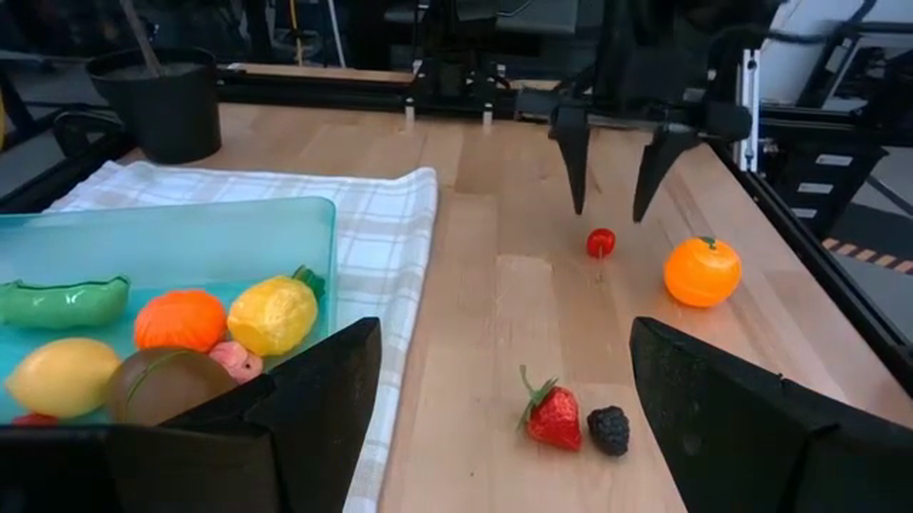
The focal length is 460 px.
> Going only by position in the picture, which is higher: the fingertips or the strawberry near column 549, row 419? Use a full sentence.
The fingertips are higher in the picture.
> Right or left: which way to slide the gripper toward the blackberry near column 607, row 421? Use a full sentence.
Relative to my fingers, the blackberry near column 607, row 421 is on my right.
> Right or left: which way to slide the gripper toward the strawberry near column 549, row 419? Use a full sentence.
Relative to my fingers, the strawberry near column 549, row 419 is on my right.
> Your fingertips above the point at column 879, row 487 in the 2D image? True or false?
True.
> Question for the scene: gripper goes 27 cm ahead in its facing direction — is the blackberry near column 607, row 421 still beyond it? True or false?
false
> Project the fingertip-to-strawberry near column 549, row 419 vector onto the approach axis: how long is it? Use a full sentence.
Projected onto the approach axis, the distance from the fingertips to the strawberry near column 549, row 419 comes to 11.7 cm.
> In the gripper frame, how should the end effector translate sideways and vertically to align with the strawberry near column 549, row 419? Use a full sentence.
The alignment correction needed for the strawberry near column 549, row 419 in the gripper frame is 4.0 cm to the right and 11.7 cm down.
